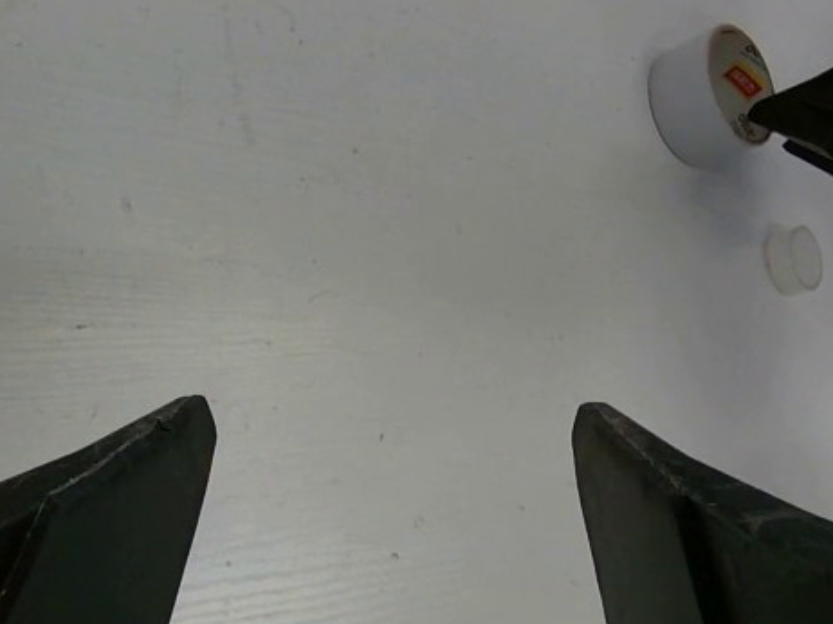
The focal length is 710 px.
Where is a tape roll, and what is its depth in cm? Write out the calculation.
Position in the image: (709, 78)
Endpoints: (684, 42), (740, 153)
Apparent size = √((740 − 684)² + (153 − 42)²) = 124 px
Real size ≈ 8.3 cm
Depth = focal length × real size / apparent size = 710 × 8.3 / 124 = 47.5 cm
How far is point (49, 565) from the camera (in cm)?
8.6
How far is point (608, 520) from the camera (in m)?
0.12
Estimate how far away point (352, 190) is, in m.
0.34
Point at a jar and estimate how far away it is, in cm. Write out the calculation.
Position in the image: (792, 258)
Endpoints: (792, 229), (792, 294)
Apparent size = 294 − 229 = 65 px
Real size ≈ 5.4 cm
Depth = focal length × real size / apparent size = 710 × 5.4 / 65 = 59.0 cm
